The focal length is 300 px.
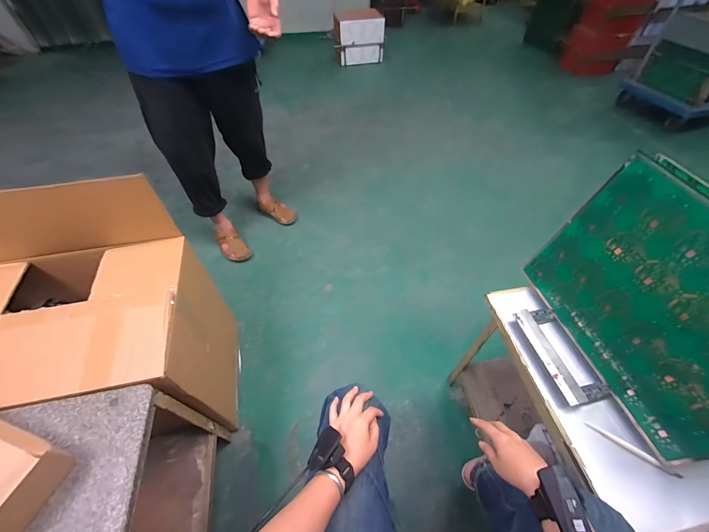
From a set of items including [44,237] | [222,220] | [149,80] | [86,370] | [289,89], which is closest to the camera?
[86,370]

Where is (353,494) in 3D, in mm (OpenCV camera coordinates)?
(-1, 375, 494)

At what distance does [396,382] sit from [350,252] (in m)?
0.623

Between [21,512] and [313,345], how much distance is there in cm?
78.5

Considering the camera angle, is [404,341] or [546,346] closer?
[546,346]

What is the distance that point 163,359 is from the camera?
24.14 inches

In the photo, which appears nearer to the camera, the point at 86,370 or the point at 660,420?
the point at 660,420

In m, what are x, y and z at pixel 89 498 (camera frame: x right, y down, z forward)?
(-0.420, 0.368, 0.477)

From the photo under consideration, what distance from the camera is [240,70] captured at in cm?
103.2

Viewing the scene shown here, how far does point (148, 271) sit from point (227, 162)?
979mm

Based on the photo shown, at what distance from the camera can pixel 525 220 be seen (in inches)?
65.99

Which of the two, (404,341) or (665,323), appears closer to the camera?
(665,323)

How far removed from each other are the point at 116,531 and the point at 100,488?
7.2 cm

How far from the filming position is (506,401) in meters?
0.903

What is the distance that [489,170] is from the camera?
184.7 cm

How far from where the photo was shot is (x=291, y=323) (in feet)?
3.984

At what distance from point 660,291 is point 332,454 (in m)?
0.596

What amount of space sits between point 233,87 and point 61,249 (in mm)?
736

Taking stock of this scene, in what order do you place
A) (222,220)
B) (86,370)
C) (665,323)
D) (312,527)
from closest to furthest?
(312,527) → (665,323) → (86,370) → (222,220)

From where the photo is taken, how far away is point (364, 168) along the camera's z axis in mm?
1886

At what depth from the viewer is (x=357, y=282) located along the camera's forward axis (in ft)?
4.382

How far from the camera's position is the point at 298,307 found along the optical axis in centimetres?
126.4

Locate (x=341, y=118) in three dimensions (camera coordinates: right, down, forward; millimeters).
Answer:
(-99, -1106, 2255)
